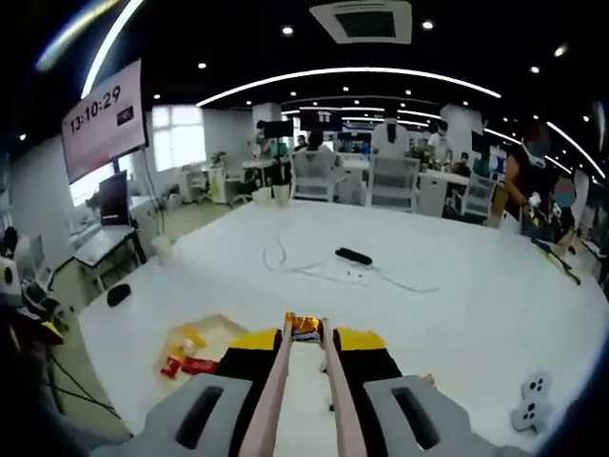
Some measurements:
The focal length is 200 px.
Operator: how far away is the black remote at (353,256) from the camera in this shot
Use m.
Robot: It's roughly 0.572 m from the lens.
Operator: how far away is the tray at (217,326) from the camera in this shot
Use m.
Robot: It's roughly 0.351 m from the lens.
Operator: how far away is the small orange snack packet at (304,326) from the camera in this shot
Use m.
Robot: It's roughly 0.117 m from the lens.
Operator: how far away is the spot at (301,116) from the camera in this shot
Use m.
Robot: It's roughly 2.428 m from the lens.
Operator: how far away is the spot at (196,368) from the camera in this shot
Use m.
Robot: It's roughly 0.240 m from the lens.
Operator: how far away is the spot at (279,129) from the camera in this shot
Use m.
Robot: It's roughly 3.529 m from the lens.
